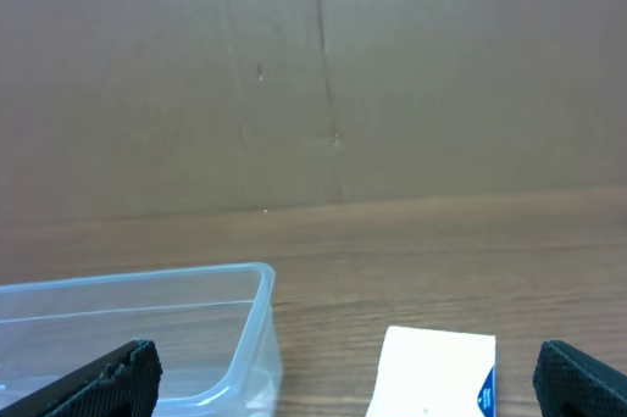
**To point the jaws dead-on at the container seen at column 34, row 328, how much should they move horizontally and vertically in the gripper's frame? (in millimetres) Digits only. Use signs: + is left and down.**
303, 187

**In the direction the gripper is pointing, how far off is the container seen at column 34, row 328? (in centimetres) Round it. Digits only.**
23

